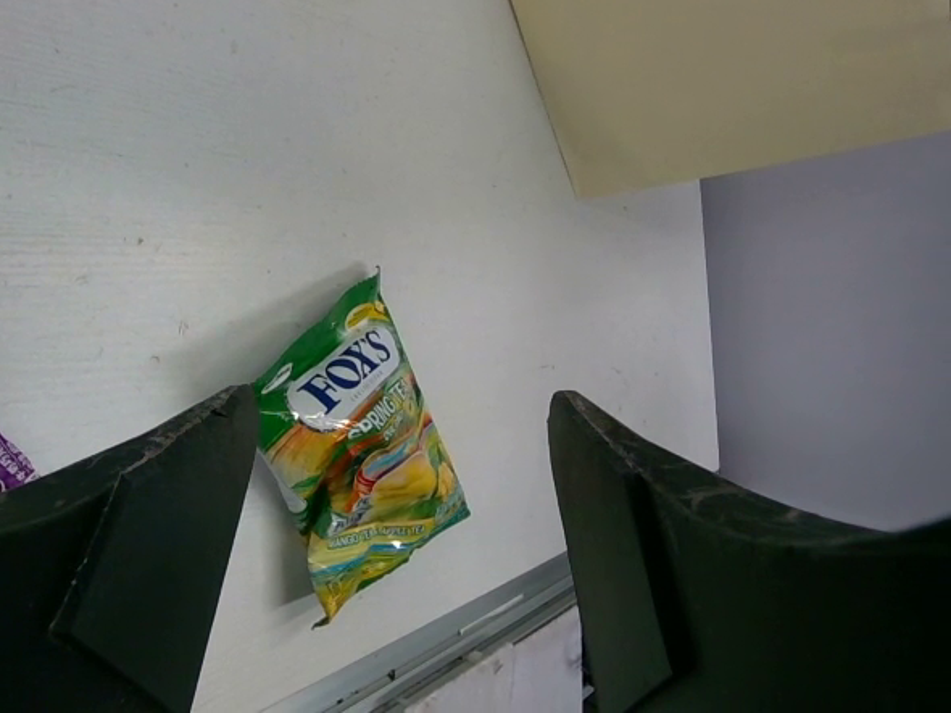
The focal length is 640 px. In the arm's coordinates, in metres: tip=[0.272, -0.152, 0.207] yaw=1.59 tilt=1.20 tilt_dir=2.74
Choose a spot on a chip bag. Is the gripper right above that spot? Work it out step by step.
Chip bag: at (350, 446)
Going straight down, the gripper lands at: (106, 406)
Error right in the image ≈ 0.101 m
Error up in the image ≈ -0.018 m
Image right, in the arm's axes = (cos(yaw), sin(yaw)) = (cos(1.59), sin(1.59)) = (-0.019, 1.000)
Image up, in the arm's axes = (-sin(yaw), cos(yaw)) = (-1.000, -0.019)
Move = error right × image right + error up × image up = 0.101 × (-0.019, 1.000) + (-0.018) × (-1.000, -0.019) = (0.016, 0.101) m
Target = tip + move = (0.272, -0.152) + (0.016, 0.101) = (0.288, -0.051) m
Distance to move = √(0.016² + 0.101²) = 0.102 m
Lined up (within 0.02 m)? 0.102 ≥ 0.02, so no
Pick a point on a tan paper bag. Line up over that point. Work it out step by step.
Tan paper bag: at (695, 58)
Going straight down, the gripper lands at: (106, 406)
Error right in the image ≈ 0.317 m
Error up in the image ≈ 0.242 m
Image right, in the arm's axes = (cos(yaw), sin(yaw)) = (cos(1.59), sin(1.59)) = (-0.019, 1.000)
Image up, in the arm's axes = (-sin(yaw), cos(yaw)) = (-1.000, -0.019)
Move = error right × image right + error up × image up = 0.317 × (-0.019, 1.000) + 0.242 × (-1.000, -0.019) = (-0.248, 0.312) m
Target = tip + move = (0.272, -0.152) + (-0.248, 0.312) = (0.024, 0.160) m
Distance to move = √((-0.248)² + 0.312²) = 0.399 m
Lined up before moving (within 0.02 m)? 0.399 ≥ 0.02, so no
